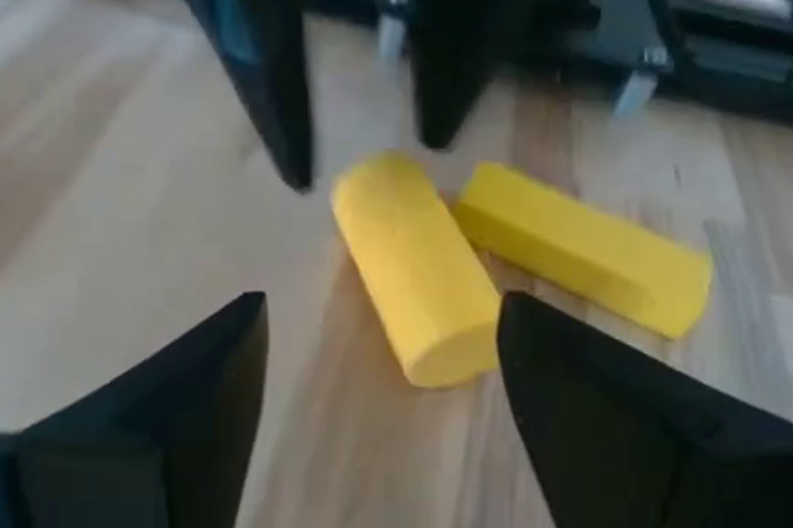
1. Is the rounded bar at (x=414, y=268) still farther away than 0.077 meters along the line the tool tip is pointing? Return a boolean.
false
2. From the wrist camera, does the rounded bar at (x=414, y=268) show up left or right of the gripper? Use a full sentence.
The rounded bar at (x=414, y=268) lies to the gripper's right.
